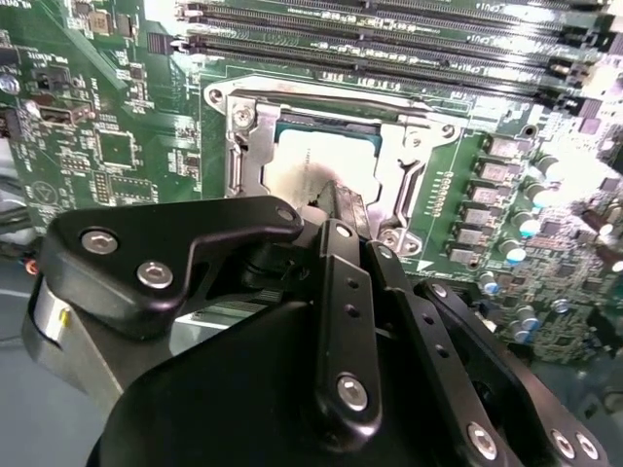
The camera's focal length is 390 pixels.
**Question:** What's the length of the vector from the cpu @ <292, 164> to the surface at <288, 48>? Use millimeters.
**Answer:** Approx. 44mm.

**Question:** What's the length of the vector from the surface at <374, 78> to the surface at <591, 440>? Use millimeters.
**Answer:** Approx. 127mm.

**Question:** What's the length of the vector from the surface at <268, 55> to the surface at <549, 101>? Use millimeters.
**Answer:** Approx. 105mm.

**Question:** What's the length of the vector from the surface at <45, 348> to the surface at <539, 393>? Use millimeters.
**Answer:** Approx. 112mm.

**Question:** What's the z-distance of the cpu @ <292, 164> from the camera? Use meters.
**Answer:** Approx. 0.161m.

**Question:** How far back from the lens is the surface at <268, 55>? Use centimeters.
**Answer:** Approx. 14.5cm.

